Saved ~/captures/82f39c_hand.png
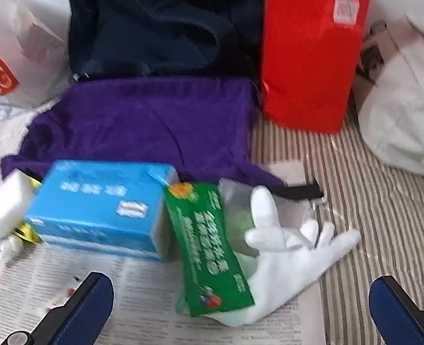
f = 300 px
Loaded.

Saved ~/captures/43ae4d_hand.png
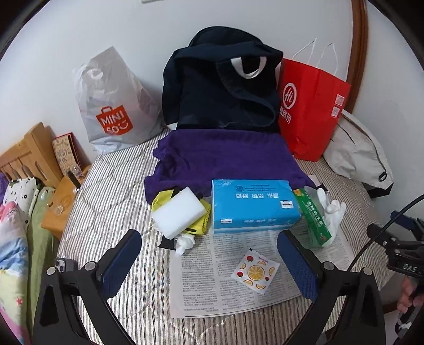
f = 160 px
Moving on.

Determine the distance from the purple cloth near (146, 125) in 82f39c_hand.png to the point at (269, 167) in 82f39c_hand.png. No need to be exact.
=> 195 mm
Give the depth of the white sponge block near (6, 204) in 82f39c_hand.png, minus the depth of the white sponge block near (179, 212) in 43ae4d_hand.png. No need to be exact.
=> 42 mm
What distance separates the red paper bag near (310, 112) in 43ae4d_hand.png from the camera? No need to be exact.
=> 326 mm
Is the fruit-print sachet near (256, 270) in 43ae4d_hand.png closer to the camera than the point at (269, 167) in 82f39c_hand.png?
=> Yes
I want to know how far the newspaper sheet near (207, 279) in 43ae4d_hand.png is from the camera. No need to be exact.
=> 229 mm
